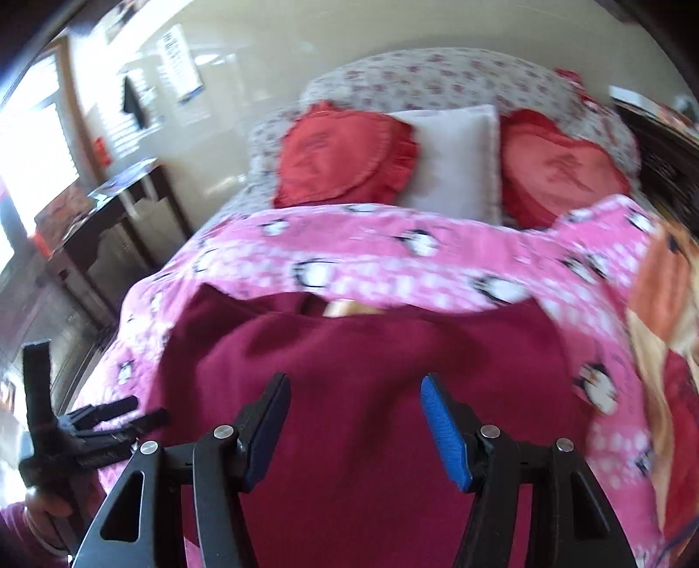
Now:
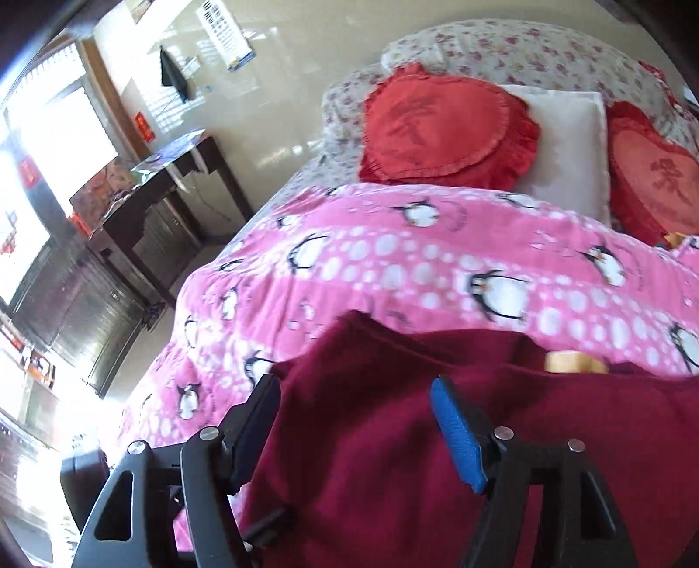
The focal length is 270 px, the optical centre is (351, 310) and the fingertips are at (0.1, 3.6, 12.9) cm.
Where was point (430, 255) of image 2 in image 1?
[272, 254]
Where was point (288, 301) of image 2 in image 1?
[189, 294]
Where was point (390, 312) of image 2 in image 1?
[241, 291]
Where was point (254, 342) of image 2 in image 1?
[168, 324]
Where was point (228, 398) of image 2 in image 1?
[151, 366]
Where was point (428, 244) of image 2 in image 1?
[274, 246]
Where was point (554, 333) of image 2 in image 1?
[344, 292]
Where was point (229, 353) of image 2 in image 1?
[153, 334]
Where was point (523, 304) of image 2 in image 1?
[326, 277]
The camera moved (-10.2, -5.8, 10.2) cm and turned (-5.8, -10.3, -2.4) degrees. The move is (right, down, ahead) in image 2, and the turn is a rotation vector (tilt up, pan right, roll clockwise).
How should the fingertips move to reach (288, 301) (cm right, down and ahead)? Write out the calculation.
Match in image 1: (189, 294)
Lens distortion: too large to triangulate
Depth by eye ≈ 25.8 cm
Right of the camera = (x - centre x) * depth / focal length = (288 - 351) * 25.8 / 270 = -6.0 cm
Down from the camera = (y - centre y) * depth / focal length = (301 - 310) * 25.8 / 270 = -0.9 cm
Offset = (right, down, depth) - fingertips = (-6.0, -0.9, 25.8) - (0.1, 3.6, 12.9) = (-6.1, -4.5, 12.9) cm
If I closed now, would that point be between the fingertips? no
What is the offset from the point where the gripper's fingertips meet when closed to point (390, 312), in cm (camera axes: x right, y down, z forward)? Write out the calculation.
Match in image 1: (241, 291)
Lens distortion: too large to triangulate
Depth by eye ≈ 20.7 cm
Right of the camera = (x - centre x) * depth / focal length = (390 - 351) * 20.7 / 270 = 3.0 cm
Down from the camera = (y - centre y) * depth / focal length = (312 - 310) * 20.7 / 270 = 0.2 cm
Offset = (right, down, depth) - fingertips = (3.0, 0.2, 20.7) - (0.1, 3.6, 12.9) = (2.9, -3.4, 7.8) cm
If I closed now, would that point be between the fingertips? no
